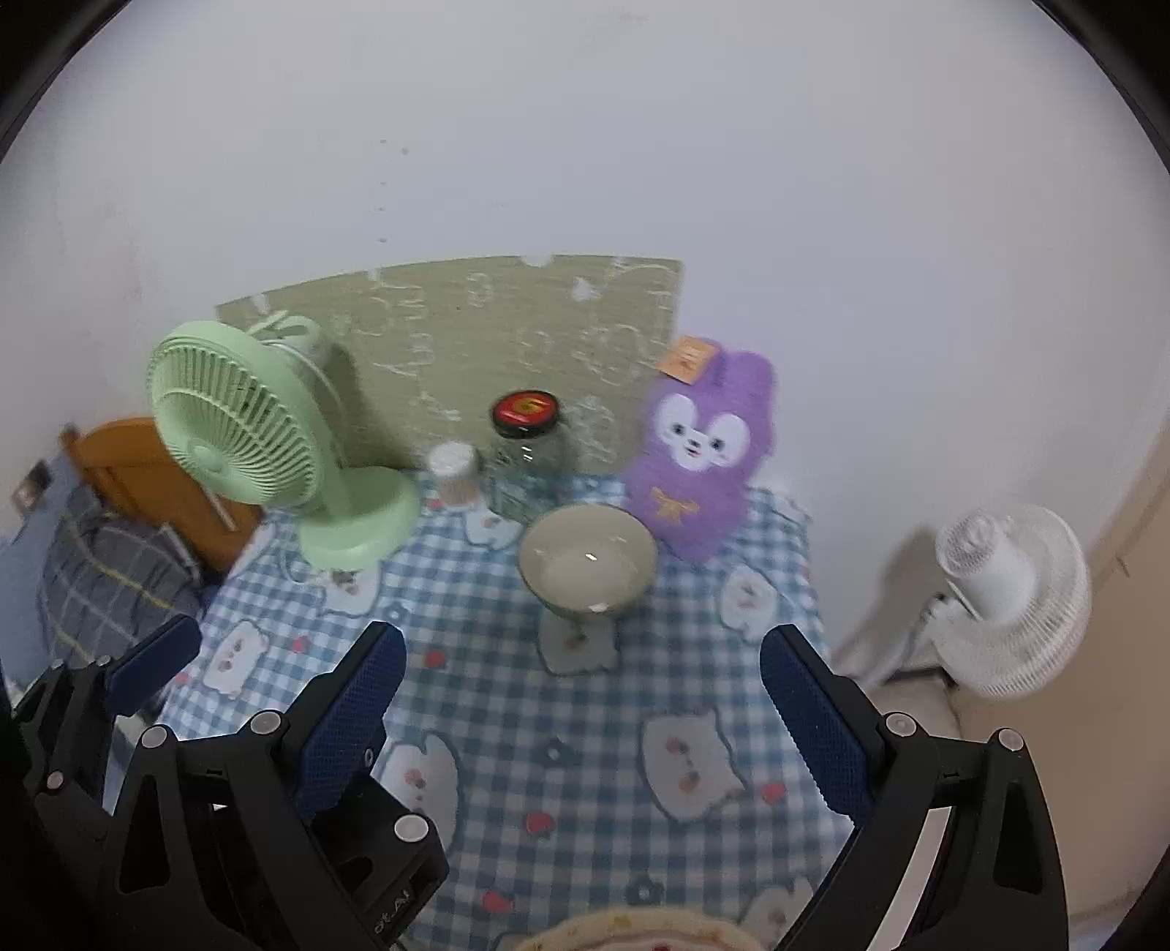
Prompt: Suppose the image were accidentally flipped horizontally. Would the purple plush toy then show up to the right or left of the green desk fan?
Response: Left

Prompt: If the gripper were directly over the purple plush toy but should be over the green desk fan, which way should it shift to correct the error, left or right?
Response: Left

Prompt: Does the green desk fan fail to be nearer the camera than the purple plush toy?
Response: No

